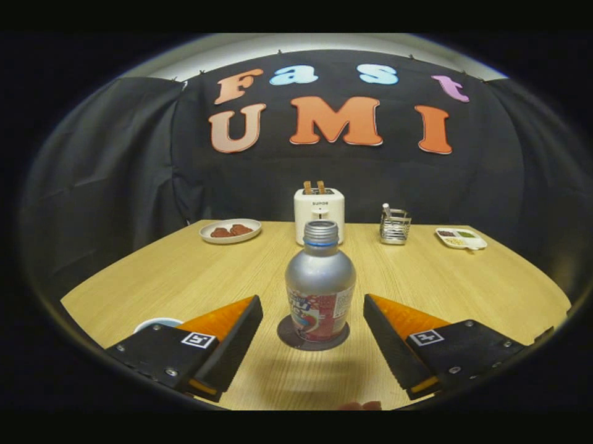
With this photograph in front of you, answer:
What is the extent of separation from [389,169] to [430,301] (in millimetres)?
610

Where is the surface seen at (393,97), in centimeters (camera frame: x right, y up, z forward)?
(38.9, 59.8, 58.7)

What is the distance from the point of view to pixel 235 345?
0.08 m

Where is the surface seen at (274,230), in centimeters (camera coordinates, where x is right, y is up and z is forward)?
(-8.3, -3.6, 74.8)

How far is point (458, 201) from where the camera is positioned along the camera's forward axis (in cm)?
64.8

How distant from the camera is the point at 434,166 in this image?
64.1 centimetres

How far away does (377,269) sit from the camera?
0.41 metres

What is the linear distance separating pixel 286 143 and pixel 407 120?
20.62 inches

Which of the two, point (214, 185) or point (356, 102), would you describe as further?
point (214, 185)

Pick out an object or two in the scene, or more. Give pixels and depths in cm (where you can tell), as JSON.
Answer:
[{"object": "small divided dish", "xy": [461, 237], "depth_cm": 48.0}, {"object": "white toaster", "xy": [319, 213], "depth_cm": 54.5}, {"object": "dark round coaster", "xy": [307, 345], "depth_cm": 22.4}, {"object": "silver bottle", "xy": [320, 283], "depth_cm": 17.0}, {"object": "white cup", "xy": [170, 322]}, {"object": "wire holder", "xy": [396, 226]}]

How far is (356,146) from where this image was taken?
711mm

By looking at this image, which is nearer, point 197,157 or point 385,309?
point 385,309

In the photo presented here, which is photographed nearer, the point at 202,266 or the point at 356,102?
the point at 202,266

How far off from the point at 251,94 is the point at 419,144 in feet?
2.59

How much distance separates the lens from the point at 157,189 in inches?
32.21

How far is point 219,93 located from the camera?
755mm

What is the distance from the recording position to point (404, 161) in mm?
676

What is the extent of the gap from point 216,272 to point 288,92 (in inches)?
33.36
